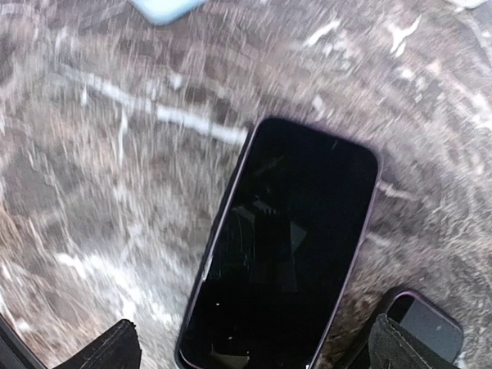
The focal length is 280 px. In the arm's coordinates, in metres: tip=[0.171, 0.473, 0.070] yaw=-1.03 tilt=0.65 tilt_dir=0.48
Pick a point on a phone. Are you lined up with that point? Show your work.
Phone: pixel (282, 254)
Where the gripper would land if it went straight down: (252, 316)
Error right in the picture ≈ 0.015 m
Error up in the picture ≈ 0.032 m
Picture right, in the arm's axes = (cos(yaw), sin(yaw)) = (cos(-1.03), sin(-1.03)) = (0.515, -0.857)
Picture up, in the arm's axes = (-sin(yaw), cos(yaw)) = (0.857, 0.515)
Move = error right × picture right + error up × picture up = 0.015 × (0.515, -0.857) + 0.032 × (0.857, 0.515) = (0.035, 0.004) m
New position = tip + move = (0.171, 0.473) + (0.035, 0.004) = (0.206, 0.477) m
Distance to move = √(0.035² + 0.004²) = 0.035 m
Lined up (within 0.02 m)? 0.035 ≥ 0.02, so no
